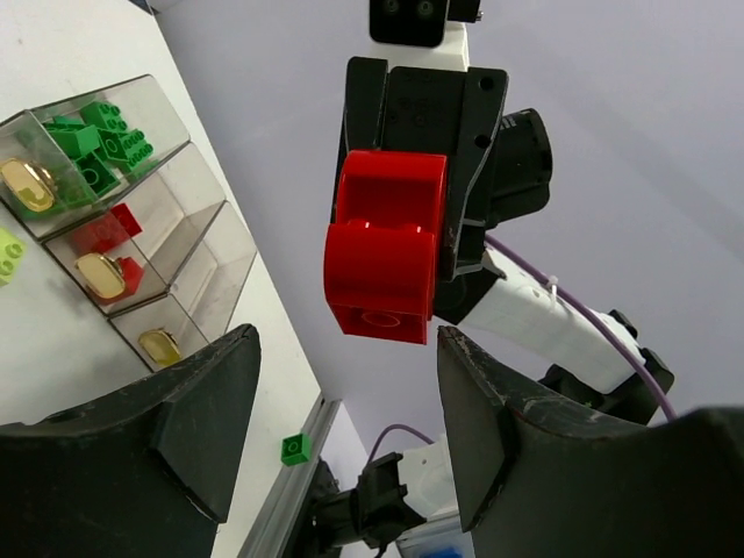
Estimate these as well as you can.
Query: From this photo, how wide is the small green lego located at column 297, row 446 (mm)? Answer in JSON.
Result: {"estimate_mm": 38}
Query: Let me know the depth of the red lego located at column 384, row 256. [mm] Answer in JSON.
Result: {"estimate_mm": 134}
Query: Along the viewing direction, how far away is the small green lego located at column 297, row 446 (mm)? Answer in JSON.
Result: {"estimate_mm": 591}
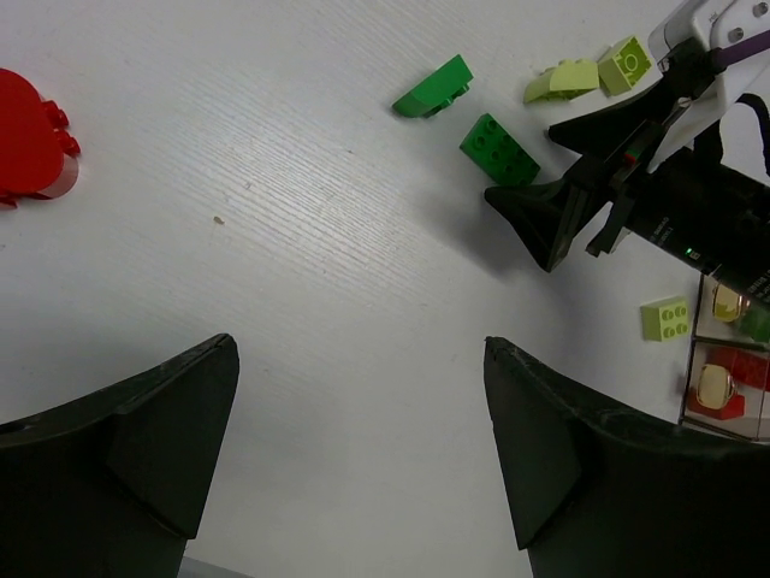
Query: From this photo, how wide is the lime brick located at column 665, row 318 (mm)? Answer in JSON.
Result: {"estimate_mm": 43}
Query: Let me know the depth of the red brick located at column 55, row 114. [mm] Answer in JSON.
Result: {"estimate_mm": 251}
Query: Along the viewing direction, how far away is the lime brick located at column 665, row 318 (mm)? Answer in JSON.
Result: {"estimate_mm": 415}
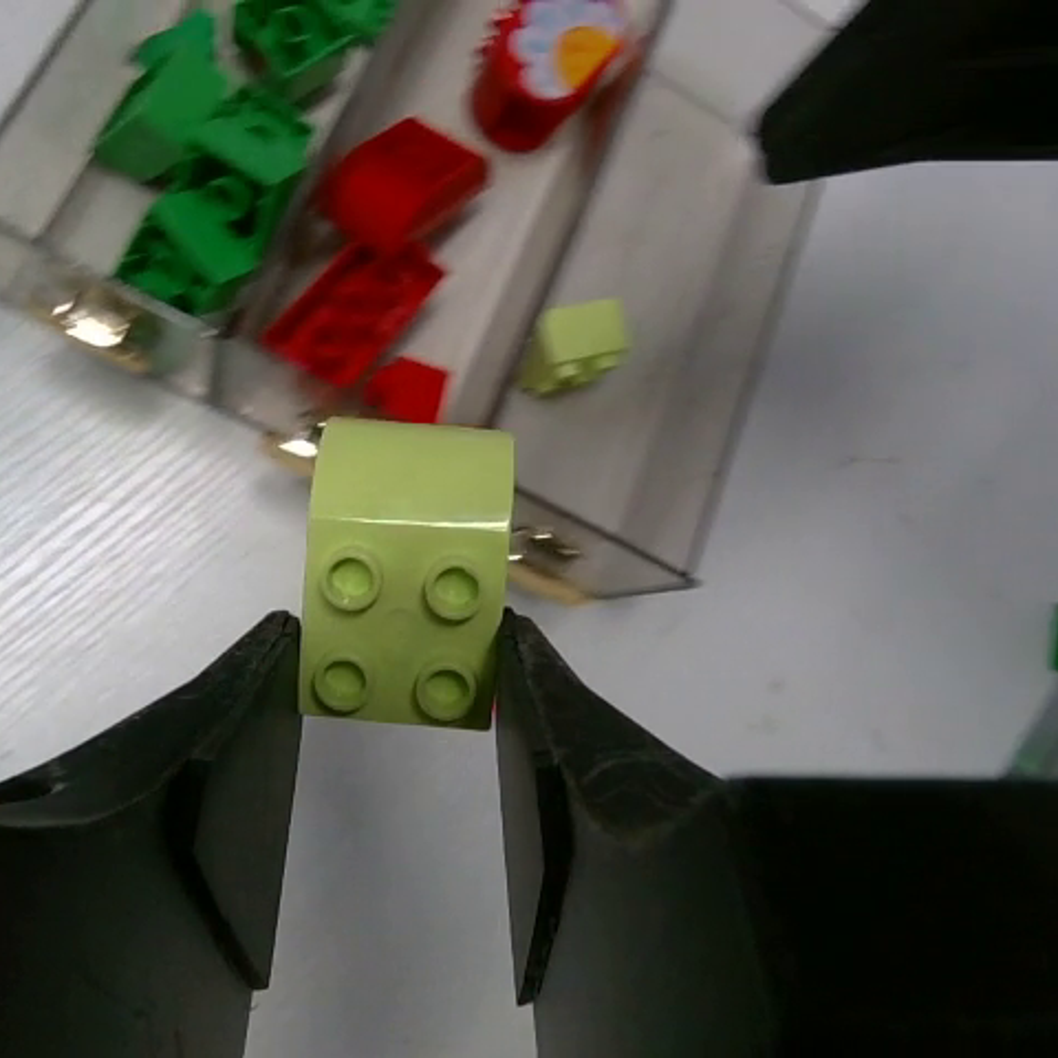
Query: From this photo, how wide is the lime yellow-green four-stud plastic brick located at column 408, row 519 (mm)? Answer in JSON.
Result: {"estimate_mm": 33}
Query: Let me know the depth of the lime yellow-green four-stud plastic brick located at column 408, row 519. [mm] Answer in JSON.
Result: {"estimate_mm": 138}
